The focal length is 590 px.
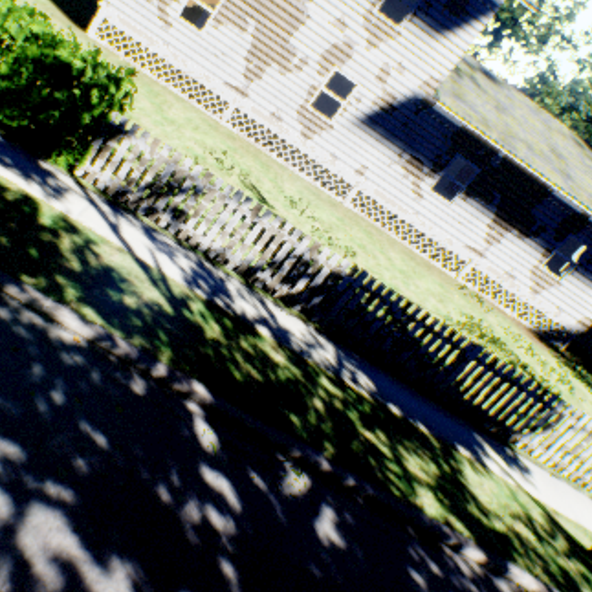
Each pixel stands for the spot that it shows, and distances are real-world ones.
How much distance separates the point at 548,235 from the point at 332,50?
9.87 meters

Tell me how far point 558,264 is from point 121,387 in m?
23.2

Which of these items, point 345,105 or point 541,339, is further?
point 541,339

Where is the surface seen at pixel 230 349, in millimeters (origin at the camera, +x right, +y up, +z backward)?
(-875, -646, -7752)

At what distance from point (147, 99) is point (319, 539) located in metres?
12.9

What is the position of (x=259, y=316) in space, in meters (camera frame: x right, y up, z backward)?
(-0.58, -0.26, -9.07)

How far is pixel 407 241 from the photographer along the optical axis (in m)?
20.9

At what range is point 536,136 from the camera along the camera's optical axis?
20933 millimetres

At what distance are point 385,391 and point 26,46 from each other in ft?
25.1

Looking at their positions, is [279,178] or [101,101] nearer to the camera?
[101,101]

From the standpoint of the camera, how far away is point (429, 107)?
18.7 metres

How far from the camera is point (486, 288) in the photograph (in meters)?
24.3

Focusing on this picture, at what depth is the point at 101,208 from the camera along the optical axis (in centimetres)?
852

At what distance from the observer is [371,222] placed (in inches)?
807

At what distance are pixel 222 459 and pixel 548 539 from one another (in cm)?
568

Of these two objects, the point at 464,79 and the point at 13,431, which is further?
the point at 464,79

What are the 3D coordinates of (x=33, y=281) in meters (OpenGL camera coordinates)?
(-2.85, 0.18, -6.18)

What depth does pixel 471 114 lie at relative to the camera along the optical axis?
18291 millimetres

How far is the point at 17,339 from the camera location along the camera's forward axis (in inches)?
219

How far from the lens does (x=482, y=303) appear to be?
21091 mm

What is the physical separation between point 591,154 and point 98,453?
24031mm

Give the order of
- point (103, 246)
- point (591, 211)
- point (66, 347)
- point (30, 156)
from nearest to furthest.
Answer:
point (66, 347), point (103, 246), point (30, 156), point (591, 211)

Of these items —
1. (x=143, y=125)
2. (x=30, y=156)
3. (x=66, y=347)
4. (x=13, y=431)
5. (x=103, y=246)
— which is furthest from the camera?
(x=143, y=125)
